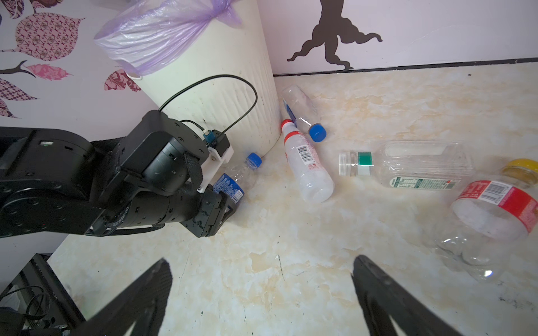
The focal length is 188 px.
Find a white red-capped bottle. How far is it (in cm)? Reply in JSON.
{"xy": [308, 166], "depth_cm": 31.5}
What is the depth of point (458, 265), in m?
0.23
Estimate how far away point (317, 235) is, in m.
0.31
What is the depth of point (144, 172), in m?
0.18
